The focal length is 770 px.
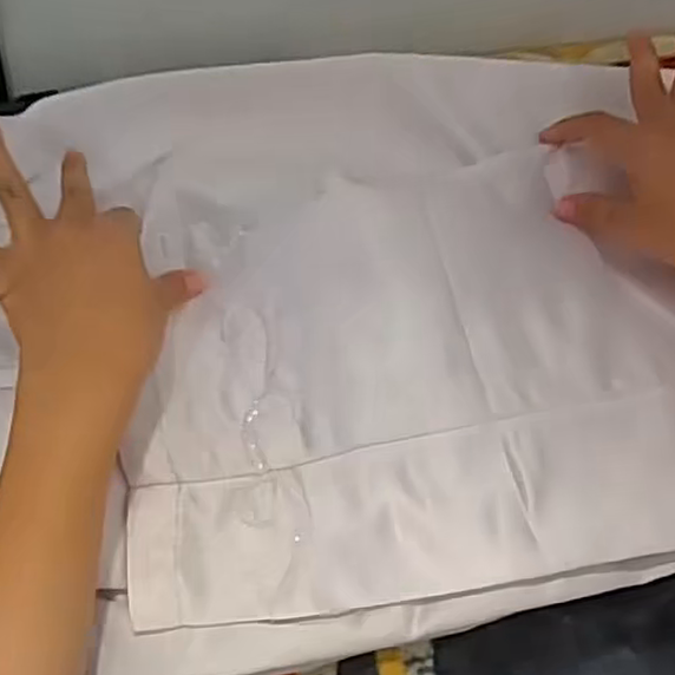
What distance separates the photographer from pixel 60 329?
0.34m

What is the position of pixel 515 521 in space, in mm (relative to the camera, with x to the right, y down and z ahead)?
(86, 89, 362)

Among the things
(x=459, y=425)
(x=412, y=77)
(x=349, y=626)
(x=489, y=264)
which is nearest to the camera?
(x=349, y=626)

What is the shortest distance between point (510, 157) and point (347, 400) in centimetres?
19.2

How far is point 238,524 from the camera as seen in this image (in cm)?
36.7

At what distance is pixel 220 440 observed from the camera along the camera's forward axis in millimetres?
380

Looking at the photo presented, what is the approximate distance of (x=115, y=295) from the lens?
356 mm

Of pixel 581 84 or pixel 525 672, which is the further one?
pixel 581 84

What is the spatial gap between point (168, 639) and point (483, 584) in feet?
0.49

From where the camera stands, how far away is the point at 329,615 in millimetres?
347

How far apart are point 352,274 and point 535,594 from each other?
7.43 inches

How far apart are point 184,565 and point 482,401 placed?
166 millimetres

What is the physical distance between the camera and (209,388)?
1.303 ft

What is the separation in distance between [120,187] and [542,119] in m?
0.26

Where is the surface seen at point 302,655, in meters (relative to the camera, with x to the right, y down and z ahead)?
(-0.016, 0.147, 0.342)

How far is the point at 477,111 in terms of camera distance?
48.1cm

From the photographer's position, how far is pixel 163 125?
482 millimetres

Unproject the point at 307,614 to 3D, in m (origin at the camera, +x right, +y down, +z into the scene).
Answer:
(-0.014, 0.130, 0.347)

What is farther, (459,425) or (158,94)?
(158,94)

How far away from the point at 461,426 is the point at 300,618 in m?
0.12

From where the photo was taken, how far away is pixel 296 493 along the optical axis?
37.2 centimetres

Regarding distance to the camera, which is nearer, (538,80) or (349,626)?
(349,626)

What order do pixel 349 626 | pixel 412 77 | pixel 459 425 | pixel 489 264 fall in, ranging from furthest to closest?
pixel 412 77 → pixel 489 264 → pixel 459 425 → pixel 349 626
